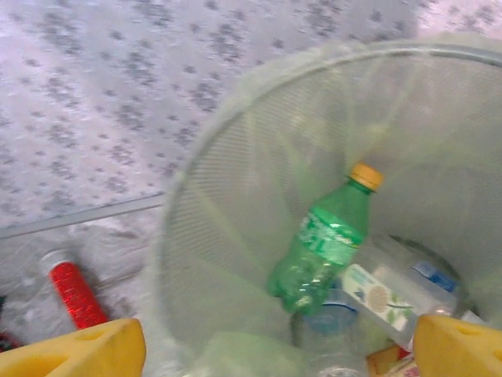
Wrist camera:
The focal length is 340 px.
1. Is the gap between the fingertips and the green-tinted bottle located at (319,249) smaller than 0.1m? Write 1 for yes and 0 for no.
0
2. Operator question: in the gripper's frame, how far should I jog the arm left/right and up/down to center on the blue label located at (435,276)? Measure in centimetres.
16.7cm right; 14.3cm down
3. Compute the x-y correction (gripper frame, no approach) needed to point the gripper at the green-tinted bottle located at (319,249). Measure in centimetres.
4.1cm right; 10.1cm down
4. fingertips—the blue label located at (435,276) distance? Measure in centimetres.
30.7cm
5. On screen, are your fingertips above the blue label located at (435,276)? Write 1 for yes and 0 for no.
0
